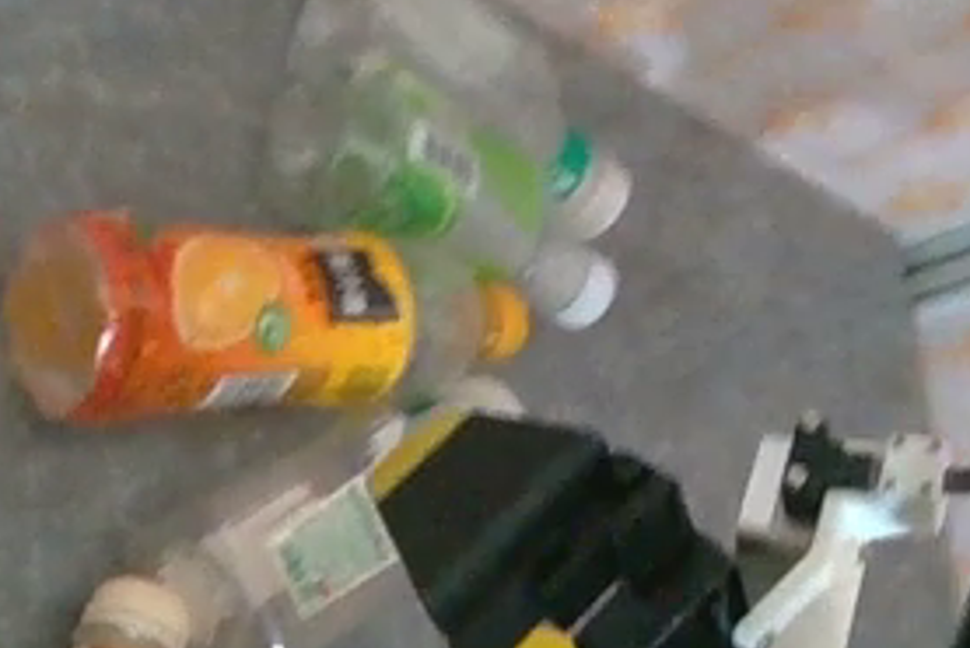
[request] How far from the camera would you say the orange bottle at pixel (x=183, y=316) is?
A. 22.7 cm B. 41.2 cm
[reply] B.
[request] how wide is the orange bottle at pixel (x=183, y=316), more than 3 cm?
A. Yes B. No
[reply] A.
